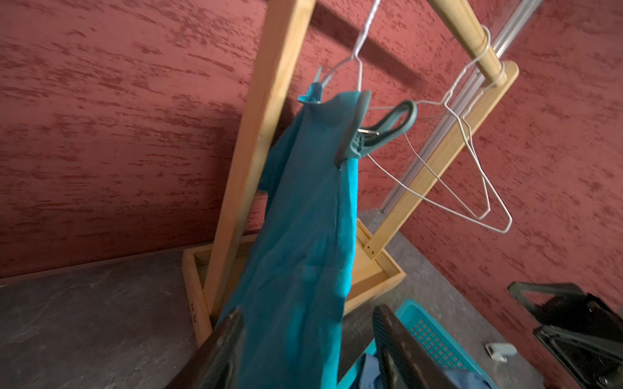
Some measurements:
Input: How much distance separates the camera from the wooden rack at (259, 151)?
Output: I'd say 21.7 cm.
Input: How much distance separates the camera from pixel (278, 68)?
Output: I'd say 17.9 cm.
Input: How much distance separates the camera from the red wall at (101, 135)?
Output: I'd say 30.9 cm.
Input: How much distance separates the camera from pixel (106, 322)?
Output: I'd say 35.2 cm.
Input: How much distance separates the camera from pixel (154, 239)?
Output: I'd say 46.7 cm.
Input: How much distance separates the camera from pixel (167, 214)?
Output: I'd say 44.5 cm.
